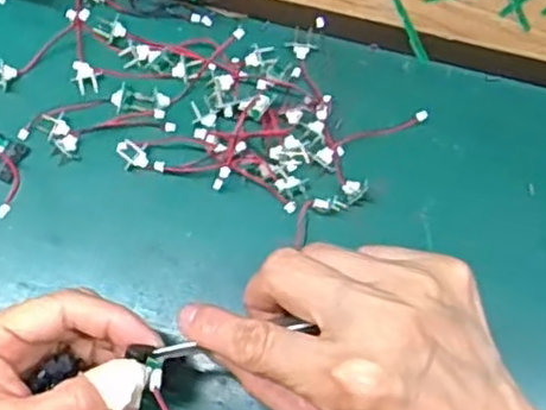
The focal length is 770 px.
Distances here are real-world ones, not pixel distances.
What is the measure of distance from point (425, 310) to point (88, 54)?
0.763ft

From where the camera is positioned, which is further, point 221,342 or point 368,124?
point 368,124

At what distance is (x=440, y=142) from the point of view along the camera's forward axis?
0.389 meters

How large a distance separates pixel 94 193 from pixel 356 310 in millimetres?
177

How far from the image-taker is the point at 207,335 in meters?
0.288

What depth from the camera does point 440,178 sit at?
385 millimetres

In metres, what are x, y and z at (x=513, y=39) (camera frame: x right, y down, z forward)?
(0.115, -0.079, 0.373)

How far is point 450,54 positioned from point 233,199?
0.416 ft

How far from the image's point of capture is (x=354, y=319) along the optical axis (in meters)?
0.261

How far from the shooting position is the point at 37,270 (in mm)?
378

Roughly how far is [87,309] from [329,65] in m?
0.179

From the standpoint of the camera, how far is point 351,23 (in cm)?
38.2

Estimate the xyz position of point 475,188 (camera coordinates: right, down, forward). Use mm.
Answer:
(100, -8, 384)

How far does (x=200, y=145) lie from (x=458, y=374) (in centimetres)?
17.5

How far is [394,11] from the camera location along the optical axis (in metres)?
0.379

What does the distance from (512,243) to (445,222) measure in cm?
3.3

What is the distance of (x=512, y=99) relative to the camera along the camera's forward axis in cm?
39.4

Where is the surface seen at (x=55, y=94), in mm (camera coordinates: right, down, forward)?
(-113, -57, 397)

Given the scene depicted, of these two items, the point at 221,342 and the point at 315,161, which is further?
the point at 315,161

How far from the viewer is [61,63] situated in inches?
15.82
